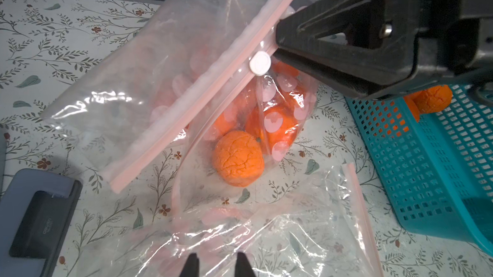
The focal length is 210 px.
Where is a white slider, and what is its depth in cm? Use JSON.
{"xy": [260, 63], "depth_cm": 14.0}
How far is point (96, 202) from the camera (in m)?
0.269
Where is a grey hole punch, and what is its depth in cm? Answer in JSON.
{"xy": [27, 226], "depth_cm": 22.7}
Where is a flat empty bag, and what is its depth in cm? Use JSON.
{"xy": [289, 249], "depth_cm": 28.4}
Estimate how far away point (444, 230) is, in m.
0.266
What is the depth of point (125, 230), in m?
0.261
